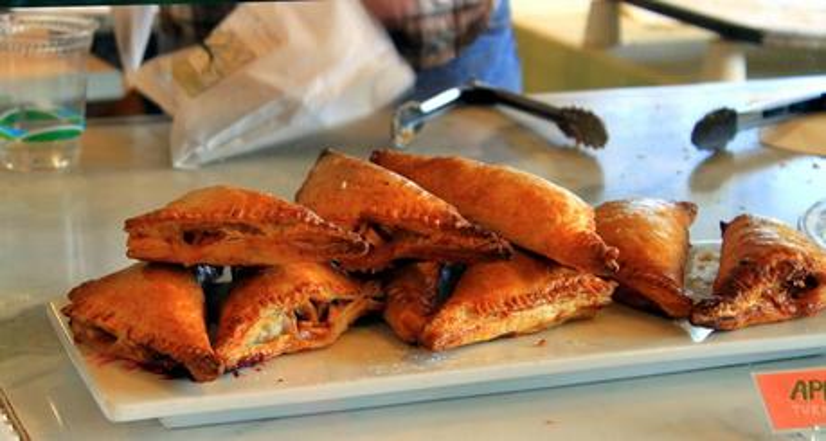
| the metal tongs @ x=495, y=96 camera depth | 1.8 meters |
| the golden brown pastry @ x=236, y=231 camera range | 1.2 meters |
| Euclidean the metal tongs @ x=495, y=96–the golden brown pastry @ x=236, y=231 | 0.6 meters |
